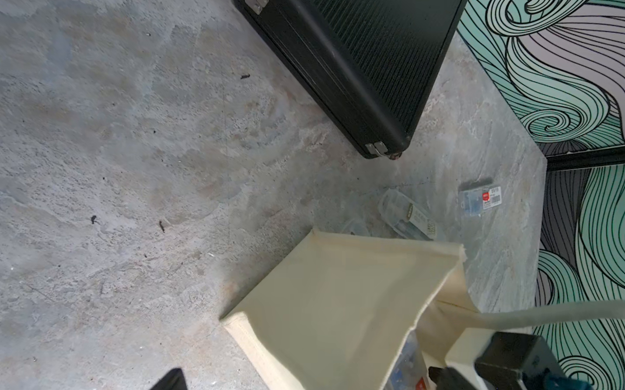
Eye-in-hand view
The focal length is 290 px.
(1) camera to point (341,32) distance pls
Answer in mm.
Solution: 265 millimetres
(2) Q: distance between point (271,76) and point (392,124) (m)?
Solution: 0.127 metres
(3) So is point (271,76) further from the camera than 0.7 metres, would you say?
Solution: no
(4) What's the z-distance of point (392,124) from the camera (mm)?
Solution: 296 millimetres
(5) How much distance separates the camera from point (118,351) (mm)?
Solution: 202 millimetres
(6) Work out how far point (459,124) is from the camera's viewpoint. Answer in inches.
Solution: 20.2 inches
